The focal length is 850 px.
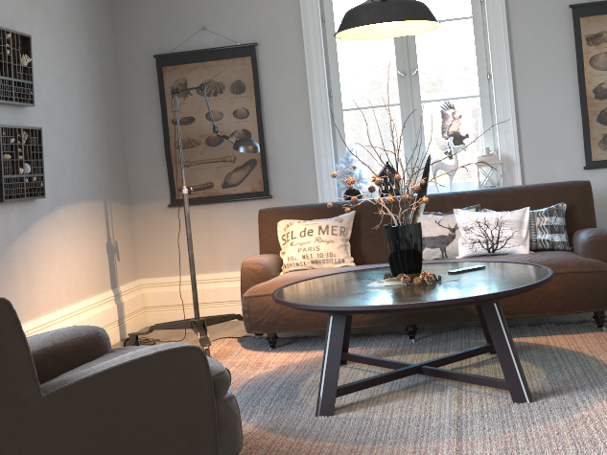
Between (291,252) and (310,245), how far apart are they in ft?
0.43

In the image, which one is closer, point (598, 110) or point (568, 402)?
point (568, 402)

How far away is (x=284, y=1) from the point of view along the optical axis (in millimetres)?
6090

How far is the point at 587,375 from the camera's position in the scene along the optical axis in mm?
3856

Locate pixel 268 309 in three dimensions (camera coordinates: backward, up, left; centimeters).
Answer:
(-492, -47, 20)

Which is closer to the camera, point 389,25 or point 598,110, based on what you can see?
point 389,25

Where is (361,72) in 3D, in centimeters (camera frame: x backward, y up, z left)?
(-608, 112, -42)

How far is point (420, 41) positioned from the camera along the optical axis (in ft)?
19.6

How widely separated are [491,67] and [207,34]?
6.80 feet

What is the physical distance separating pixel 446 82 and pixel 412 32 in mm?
1939

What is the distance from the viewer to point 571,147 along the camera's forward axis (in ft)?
19.1

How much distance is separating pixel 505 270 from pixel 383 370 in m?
0.81

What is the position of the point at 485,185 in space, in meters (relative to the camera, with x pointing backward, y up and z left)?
(-5.79, 0.29, -1.25)

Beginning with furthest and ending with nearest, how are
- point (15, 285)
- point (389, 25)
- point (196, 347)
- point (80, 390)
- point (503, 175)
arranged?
point (503, 175)
point (15, 285)
point (389, 25)
point (196, 347)
point (80, 390)

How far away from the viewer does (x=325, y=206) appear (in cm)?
557

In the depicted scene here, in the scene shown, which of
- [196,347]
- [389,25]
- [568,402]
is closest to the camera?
[196,347]

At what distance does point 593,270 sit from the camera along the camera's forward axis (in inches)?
182

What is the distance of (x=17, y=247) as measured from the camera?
4.76m

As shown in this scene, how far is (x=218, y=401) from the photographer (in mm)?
2756

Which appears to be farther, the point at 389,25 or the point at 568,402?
the point at 389,25

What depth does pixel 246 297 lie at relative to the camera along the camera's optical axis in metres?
5.26

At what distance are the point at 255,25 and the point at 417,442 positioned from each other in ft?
12.5

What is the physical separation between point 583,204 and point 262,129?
7.56 ft
